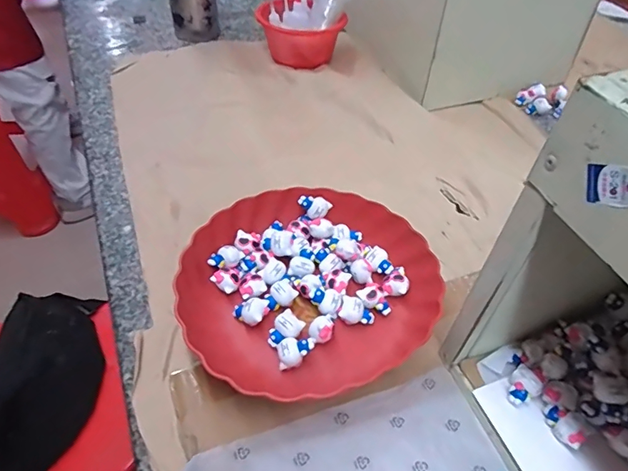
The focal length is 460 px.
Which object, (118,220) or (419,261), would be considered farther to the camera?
(118,220)

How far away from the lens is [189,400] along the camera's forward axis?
39.0 centimetres

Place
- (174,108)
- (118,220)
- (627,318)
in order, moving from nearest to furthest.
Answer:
1. (627,318)
2. (118,220)
3. (174,108)

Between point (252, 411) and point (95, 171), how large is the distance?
39.3 centimetres

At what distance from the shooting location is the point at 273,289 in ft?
1.49

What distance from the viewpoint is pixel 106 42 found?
86.1cm

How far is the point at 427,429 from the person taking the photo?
373mm

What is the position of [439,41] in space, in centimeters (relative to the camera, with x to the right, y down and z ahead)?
(18.2, -27.9, 66.1)

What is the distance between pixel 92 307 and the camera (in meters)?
0.76

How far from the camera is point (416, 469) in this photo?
35.1 cm

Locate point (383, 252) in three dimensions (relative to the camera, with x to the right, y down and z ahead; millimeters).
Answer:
(74, 19, 489)

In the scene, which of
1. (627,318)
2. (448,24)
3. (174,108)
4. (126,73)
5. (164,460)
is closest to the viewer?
(164,460)

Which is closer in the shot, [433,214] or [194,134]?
[433,214]

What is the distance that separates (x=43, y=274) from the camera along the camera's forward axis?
5.591 ft

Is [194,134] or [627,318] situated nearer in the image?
[627,318]

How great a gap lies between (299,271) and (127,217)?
222 millimetres

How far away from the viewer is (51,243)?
1.66m

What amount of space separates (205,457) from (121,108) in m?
0.55

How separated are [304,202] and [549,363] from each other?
286 millimetres

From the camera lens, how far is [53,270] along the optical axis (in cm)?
169.5

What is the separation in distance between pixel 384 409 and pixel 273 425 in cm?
9.3

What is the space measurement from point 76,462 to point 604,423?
2.002ft

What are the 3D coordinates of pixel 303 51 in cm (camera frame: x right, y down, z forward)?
(-1.6, -31.7, 79.9)
